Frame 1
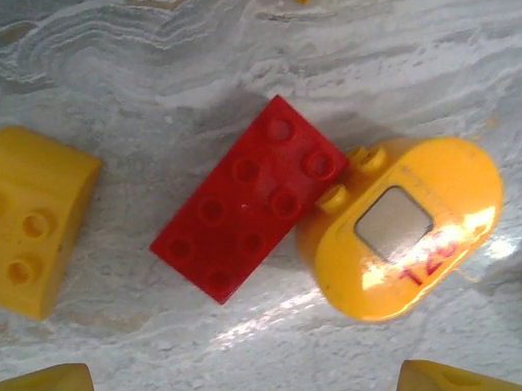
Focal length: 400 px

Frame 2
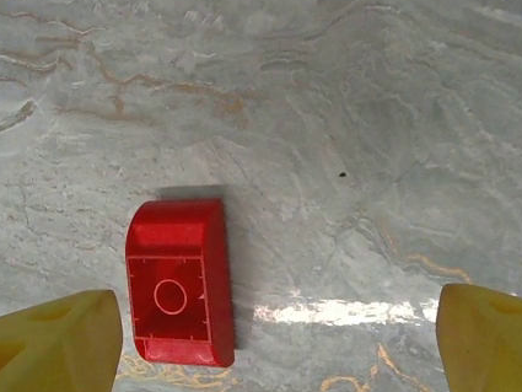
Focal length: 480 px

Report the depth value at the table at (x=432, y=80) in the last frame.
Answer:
16.3 centimeters.
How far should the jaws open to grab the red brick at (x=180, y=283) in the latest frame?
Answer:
3.7 centimeters.
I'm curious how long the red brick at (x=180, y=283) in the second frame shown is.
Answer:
5.9 centimeters.
